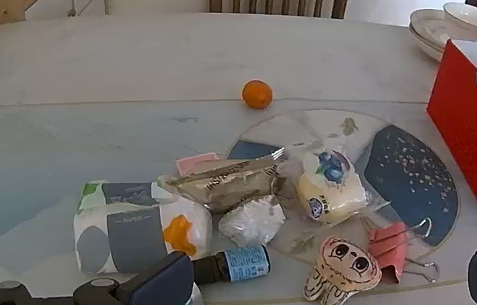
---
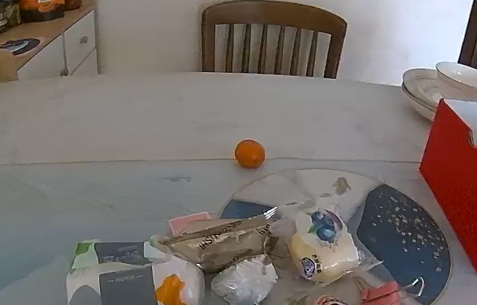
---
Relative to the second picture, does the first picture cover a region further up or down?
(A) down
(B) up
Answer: A
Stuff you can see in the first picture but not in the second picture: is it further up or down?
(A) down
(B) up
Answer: A
